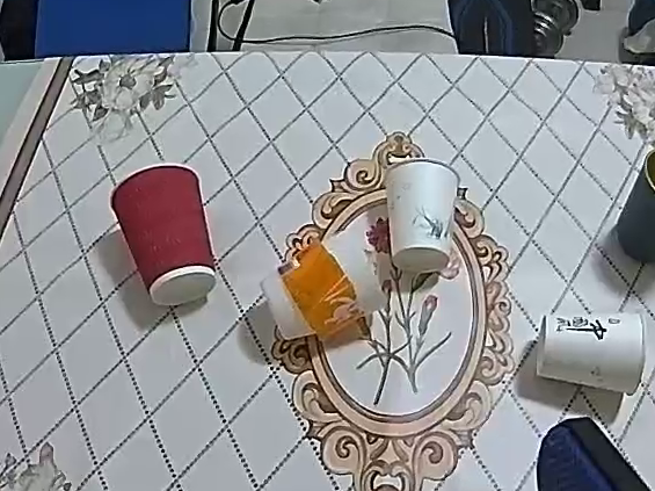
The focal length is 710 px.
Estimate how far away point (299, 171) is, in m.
0.74
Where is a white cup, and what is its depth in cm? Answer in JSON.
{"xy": [420, 216], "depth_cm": 61.8}
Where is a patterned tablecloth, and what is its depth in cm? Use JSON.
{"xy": [194, 471], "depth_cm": 55.2}
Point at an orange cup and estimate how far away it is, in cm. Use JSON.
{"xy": [318, 294], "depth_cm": 57.2}
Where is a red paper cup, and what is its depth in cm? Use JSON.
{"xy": [165, 236], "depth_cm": 61.9}
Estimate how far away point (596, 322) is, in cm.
53.3
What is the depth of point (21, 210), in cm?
73.7
